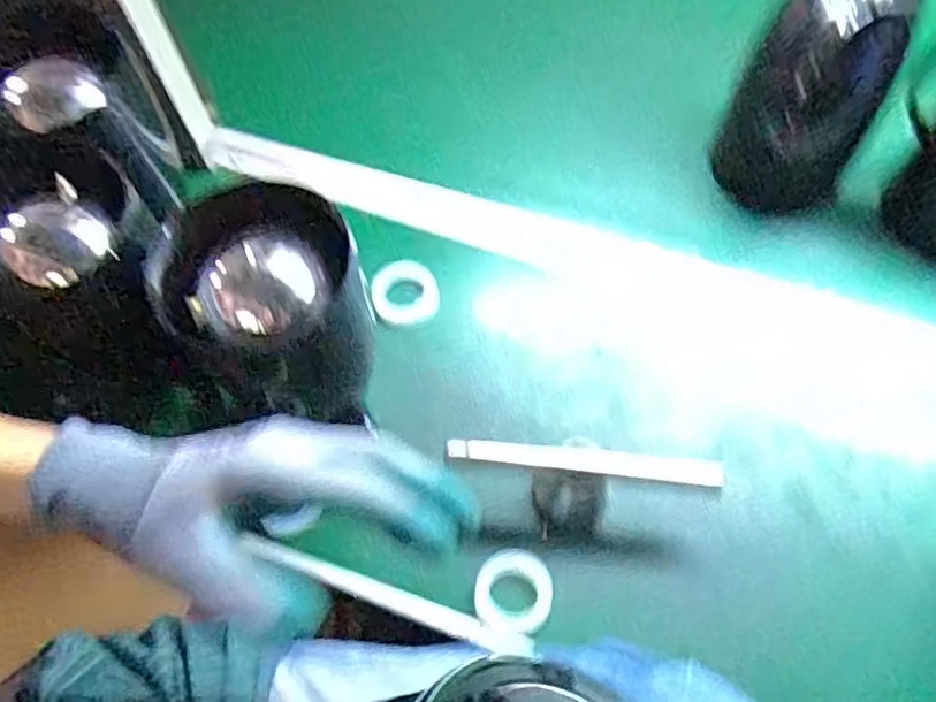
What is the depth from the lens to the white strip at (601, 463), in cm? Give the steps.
Opposite edges: (445, 446), (724, 477)
True size across the view ≈ 20.4 cm
Apparent size = √((724 − 445)² + (477 − 446)²) = 281 px
Focal length ≈ 710 px
Distance = focal length × true size / apparent size = 710 × 20.4 / 281 = 51.5 cm
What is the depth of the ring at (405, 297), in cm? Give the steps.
Opposite edges: (370, 293), (440, 293)
True size across the view ≈ 6.2 cm
Apparent size = 440 − 370 = 70 px
Distance = focal length × true size / apparent size = 710 × 6.2 / 70 = 62.9 cm
